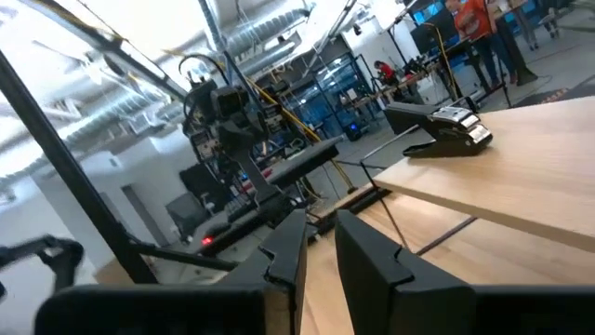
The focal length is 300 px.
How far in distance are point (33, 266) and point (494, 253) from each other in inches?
100.69

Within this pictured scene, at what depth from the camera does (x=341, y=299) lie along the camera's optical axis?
48.4cm

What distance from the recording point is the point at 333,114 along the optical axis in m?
5.057

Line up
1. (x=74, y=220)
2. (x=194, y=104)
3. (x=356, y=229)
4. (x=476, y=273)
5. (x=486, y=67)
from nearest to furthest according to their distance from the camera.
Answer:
(x=356, y=229) → (x=476, y=273) → (x=194, y=104) → (x=486, y=67) → (x=74, y=220)

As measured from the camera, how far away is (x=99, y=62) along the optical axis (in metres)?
3.631

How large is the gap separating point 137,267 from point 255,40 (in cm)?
467.9

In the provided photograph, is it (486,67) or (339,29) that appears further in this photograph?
(339,29)

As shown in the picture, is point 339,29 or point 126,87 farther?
point 339,29

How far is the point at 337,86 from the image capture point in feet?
16.377

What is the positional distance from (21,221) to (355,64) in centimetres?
509.9

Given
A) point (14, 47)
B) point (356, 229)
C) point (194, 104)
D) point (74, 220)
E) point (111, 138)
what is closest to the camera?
point (356, 229)

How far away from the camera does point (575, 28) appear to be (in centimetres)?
416.8

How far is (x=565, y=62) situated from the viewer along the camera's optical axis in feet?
10.965

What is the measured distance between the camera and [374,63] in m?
4.865

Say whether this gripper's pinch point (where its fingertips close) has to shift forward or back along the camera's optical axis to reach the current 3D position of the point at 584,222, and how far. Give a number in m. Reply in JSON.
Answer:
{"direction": "forward", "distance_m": 0.063}

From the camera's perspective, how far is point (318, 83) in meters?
5.020

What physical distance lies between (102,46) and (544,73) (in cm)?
447.5

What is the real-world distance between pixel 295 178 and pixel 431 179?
3.011 feet

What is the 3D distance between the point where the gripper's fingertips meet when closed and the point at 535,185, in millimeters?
210

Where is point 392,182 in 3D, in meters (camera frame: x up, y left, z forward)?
(-0.017, -0.128, 0.399)

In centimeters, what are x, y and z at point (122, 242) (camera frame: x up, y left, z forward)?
(-17.1, 41.0, 71.2)

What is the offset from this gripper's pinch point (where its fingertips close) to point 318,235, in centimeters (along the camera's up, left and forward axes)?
(-14.6, -4.7, 65.3)

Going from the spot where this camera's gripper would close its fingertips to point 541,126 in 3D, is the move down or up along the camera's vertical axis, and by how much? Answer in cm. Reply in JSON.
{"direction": "up", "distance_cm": 6.4}

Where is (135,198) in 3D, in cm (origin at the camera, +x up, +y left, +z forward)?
(-46.0, 260.4, 489.9)

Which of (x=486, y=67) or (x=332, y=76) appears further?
(x=332, y=76)

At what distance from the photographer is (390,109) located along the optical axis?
438 mm

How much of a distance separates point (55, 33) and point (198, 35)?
1.551m
